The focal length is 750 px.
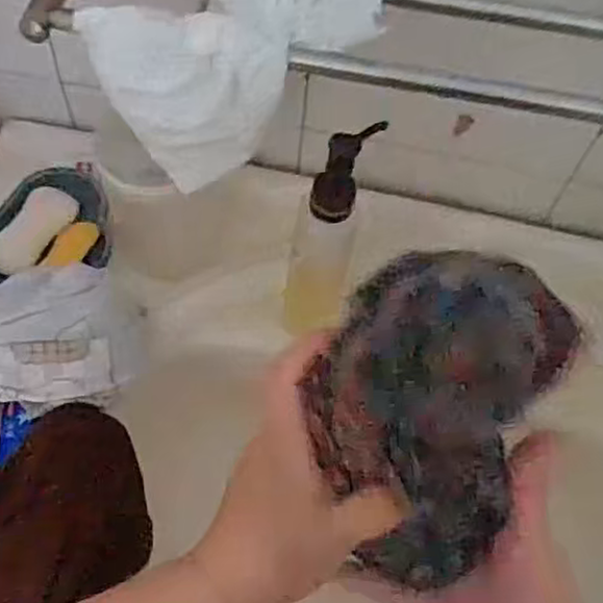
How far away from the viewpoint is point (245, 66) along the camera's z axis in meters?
0.392

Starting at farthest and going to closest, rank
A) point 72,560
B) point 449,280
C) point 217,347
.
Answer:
point 217,347
point 72,560
point 449,280

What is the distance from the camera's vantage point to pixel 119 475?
49.0cm

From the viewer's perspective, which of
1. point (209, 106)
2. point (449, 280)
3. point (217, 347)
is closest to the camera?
point (449, 280)

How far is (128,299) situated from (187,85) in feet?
0.605

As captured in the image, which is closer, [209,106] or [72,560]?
[209,106]

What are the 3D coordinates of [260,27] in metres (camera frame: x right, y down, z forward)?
(-0.022, -0.136, 0.390)

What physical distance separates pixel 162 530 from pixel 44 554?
0.298 feet

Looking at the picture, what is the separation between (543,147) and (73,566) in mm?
448

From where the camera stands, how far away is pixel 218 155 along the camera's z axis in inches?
17.95

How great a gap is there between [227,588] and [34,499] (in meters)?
0.185

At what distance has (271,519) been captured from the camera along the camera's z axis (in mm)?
334

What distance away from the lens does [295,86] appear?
0.578 meters

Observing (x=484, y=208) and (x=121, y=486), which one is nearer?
(x=121, y=486)

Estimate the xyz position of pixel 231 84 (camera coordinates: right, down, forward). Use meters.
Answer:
(-0.038, -0.110, 0.396)

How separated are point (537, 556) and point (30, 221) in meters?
0.431

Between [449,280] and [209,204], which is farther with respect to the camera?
[209,204]

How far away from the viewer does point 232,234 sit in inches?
25.04

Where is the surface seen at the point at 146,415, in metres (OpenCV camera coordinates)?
(-0.112, 0.082, 0.523)

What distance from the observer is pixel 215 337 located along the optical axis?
56.0 cm

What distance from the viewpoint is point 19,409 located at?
0.504 meters

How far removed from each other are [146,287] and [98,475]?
5.60 inches

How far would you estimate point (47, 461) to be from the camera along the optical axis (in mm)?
463
